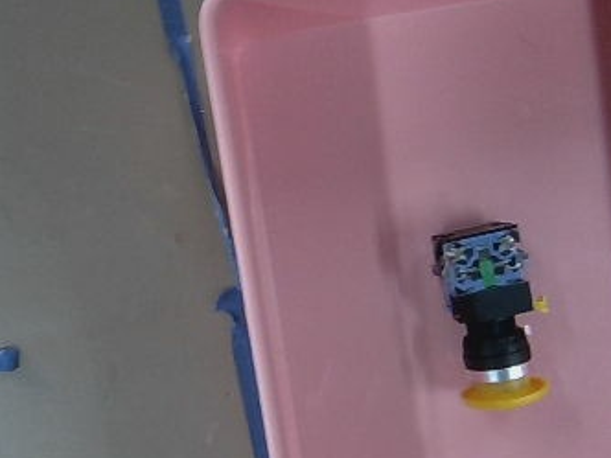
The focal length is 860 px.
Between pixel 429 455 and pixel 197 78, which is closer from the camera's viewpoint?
pixel 197 78

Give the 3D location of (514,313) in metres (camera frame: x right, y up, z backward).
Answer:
(0.088, -0.036, -0.366)

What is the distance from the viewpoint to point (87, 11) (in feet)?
1.216

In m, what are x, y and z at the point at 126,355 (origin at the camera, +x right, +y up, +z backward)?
(-0.083, -0.059, -0.389)

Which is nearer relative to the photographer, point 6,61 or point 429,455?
point 6,61

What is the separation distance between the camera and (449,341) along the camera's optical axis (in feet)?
1.301

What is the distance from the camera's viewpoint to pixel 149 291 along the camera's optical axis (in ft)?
1.268

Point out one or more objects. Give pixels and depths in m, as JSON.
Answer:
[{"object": "button", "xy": [494, 320], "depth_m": 0.367}]

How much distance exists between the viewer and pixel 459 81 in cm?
38.4

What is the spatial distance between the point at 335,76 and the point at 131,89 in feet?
0.294

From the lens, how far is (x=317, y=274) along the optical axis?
15.27 inches

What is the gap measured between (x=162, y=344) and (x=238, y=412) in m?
0.048

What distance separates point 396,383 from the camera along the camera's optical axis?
397 mm

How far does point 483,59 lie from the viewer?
1.259 ft

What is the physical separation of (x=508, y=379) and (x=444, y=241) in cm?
6.5

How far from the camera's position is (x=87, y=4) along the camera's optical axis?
37.0cm

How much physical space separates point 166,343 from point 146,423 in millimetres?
41
